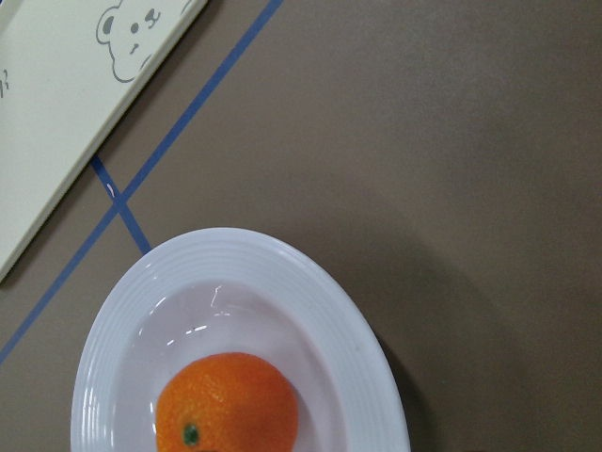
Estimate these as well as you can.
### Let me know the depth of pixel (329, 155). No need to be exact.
Approximately 26 cm.

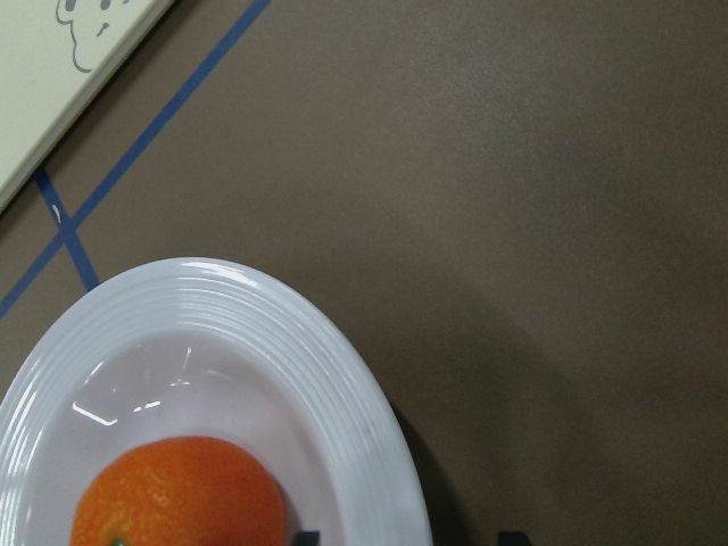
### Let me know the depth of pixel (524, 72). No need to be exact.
Approximately 20 cm.

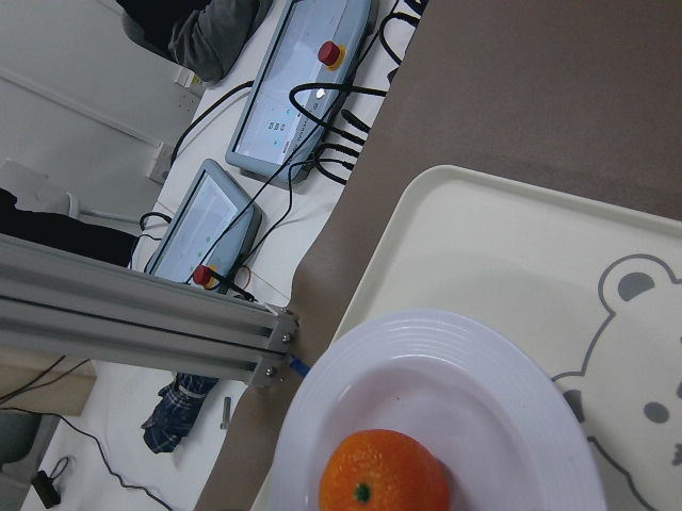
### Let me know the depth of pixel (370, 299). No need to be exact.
Approximately 38 cm.

